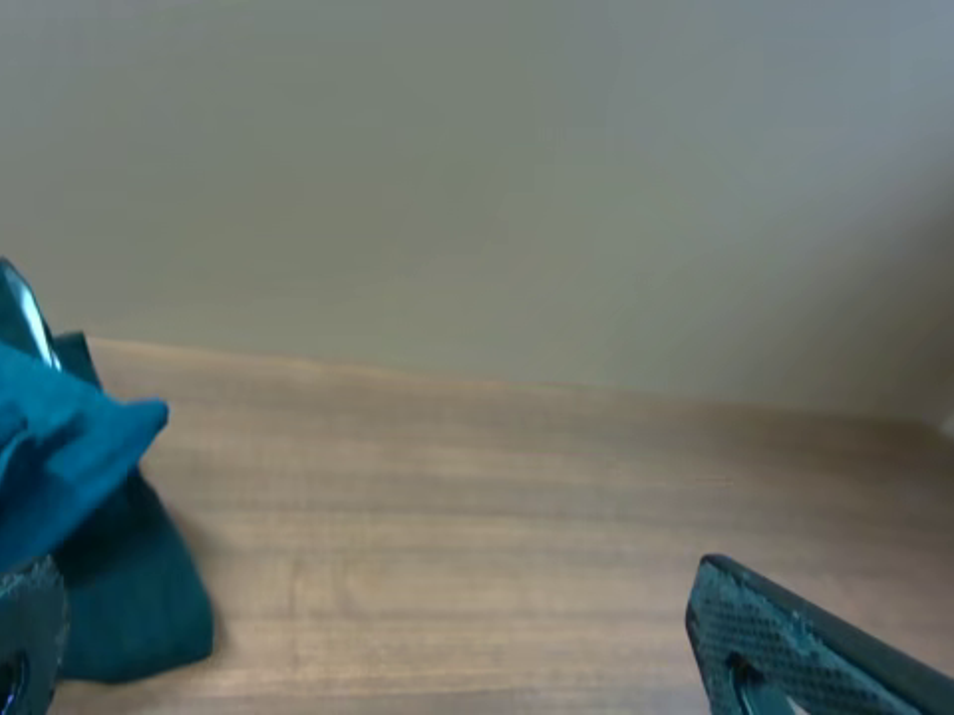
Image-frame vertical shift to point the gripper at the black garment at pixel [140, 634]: down
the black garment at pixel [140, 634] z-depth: 33.0 cm
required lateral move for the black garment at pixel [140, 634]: left
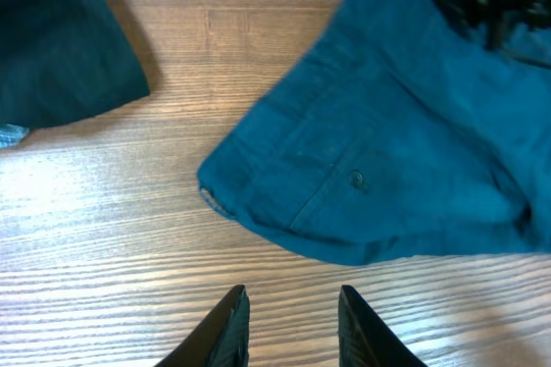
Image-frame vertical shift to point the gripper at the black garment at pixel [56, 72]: up
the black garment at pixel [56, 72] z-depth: 22.9 cm
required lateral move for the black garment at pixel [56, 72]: left
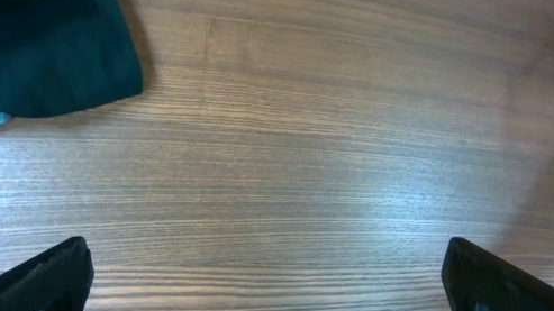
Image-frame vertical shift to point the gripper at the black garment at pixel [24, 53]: up
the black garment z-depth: 23.8 cm
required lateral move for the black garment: left
